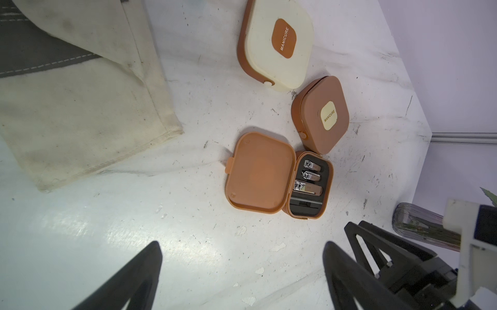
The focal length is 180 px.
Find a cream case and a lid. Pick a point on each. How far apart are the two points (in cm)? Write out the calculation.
Cream case: pixel (277, 32), depth ≈ 22.8 cm
Lid: pixel (320, 111), depth ≈ 28.8 cm
Gap in the image plane ≈ 11.6 cm
Depth gap = 28.8 - 22.8 = 6.0 cm
Straight-line distance = sqrt(gap in the image plane^2 + depth gap^2) = sqrt(11.6^2 + 6.0^2) = 13.1 cm
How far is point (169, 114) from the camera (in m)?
0.19
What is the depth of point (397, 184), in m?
0.56
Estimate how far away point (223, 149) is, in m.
0.24
